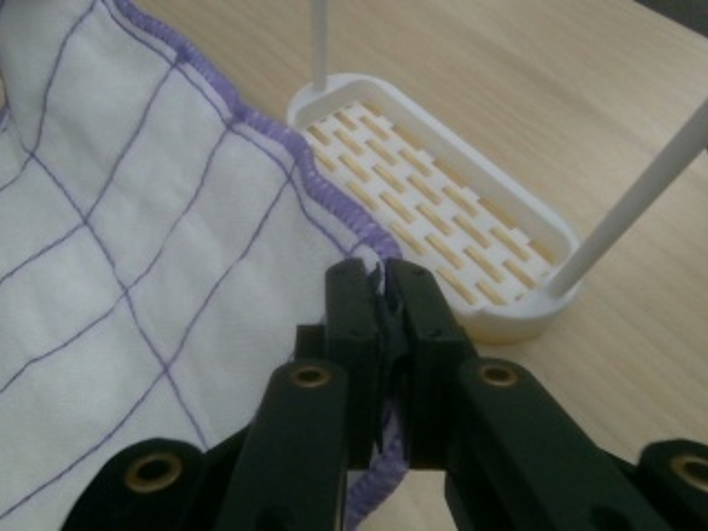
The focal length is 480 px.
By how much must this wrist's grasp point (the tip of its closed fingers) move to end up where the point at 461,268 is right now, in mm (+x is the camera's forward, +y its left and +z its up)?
(101, -44, 5)

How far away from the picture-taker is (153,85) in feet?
0.621

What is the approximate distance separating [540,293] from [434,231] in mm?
54

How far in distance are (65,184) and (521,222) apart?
214 millimetres

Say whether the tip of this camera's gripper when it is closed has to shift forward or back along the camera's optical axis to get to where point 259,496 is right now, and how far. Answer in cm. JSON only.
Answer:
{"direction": "back", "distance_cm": 6.4}

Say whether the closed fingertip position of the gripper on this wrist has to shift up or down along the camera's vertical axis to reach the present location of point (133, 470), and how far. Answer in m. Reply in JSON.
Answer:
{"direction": "down", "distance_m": 0.016}

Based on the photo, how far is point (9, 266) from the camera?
0.207 metres

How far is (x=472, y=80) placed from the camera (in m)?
0.301

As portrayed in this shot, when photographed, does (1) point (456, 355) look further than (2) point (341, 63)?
No

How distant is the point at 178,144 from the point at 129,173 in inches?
1.18

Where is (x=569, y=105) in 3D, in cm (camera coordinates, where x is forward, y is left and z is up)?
(29.4, -12.9, 9.6)

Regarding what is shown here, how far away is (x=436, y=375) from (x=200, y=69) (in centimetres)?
15.9

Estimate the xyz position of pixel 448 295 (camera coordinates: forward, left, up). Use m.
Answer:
(0.205, -0.039, -0.013)

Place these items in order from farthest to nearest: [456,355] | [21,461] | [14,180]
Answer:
[14,180] → [21,461] → [456,355]

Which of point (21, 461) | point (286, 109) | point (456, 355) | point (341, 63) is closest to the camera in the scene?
point (456, 355)

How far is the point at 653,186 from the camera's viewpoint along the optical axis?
13.9 centimetres

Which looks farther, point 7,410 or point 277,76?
point 277,76

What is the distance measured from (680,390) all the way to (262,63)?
279mm

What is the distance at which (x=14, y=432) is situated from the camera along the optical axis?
0.570 ft

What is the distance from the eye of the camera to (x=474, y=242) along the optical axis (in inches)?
8.73

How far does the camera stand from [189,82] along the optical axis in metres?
0.184

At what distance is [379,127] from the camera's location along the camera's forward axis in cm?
25.8

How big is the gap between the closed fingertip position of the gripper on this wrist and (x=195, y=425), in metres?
0.097

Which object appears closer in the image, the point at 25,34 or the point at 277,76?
the point at 25,34

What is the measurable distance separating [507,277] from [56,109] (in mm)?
212

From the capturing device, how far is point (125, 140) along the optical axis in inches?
7.72

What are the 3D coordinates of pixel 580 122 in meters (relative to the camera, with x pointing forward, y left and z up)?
(0.286, -0.132, 0.083)
